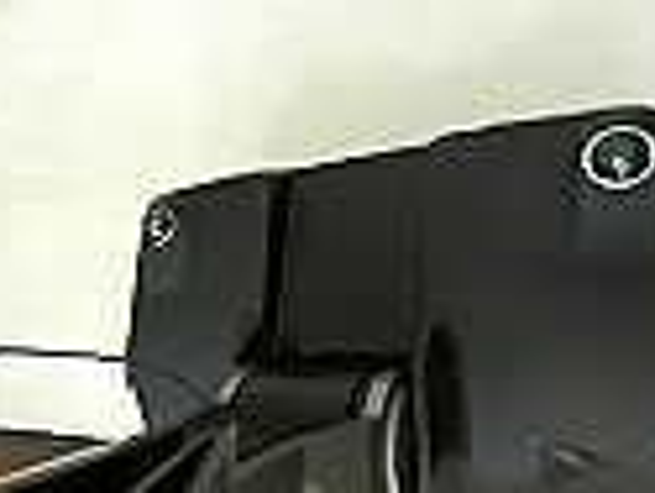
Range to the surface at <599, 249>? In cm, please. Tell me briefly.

Looking through the camera, the surface at <599, 249> is about 40.6 centimetres away.

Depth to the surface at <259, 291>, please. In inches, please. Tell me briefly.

The camera is separated from the surface at <259, 291> by 22.0 inches.

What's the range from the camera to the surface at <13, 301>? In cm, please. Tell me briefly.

The surface at <13, 301> appears at a camera distance of 127.6 centimetres.

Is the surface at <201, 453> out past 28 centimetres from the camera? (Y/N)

N

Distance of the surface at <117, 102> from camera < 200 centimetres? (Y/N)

Y

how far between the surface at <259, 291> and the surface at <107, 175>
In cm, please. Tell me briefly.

A string stretched from the surface at <259, 291> to the surface at <107, 175> would measure 77.4 centimetres.

